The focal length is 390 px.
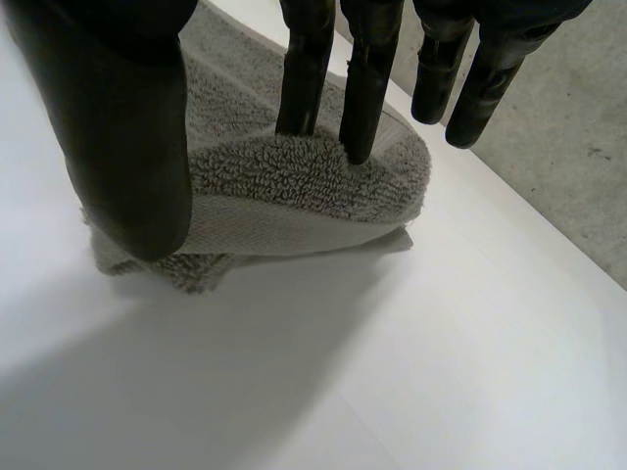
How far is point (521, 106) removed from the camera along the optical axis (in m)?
0.559

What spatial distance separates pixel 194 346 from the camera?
174 millimetres

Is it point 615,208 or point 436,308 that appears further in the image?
point 615,208

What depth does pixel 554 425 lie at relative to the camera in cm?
26.2

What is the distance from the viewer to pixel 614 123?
506mm

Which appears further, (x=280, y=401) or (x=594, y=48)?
(x=594, y=48)

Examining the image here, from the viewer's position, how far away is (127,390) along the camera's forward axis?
151mm

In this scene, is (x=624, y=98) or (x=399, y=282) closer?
(x=399, y=282)

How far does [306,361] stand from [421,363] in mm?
80

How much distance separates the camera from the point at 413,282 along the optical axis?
0.273 meters

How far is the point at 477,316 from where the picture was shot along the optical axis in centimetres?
28.9

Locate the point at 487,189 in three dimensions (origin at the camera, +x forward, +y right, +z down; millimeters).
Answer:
(511, 235, -56)

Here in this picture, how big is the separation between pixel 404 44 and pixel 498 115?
18.9cm

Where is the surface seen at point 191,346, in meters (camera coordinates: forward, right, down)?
(0.173, -0.053, 0.052)

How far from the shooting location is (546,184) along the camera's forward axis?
22.34 inches

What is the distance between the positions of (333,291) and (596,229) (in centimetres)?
50.7

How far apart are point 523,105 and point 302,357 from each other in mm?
540

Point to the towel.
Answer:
(284, 176)
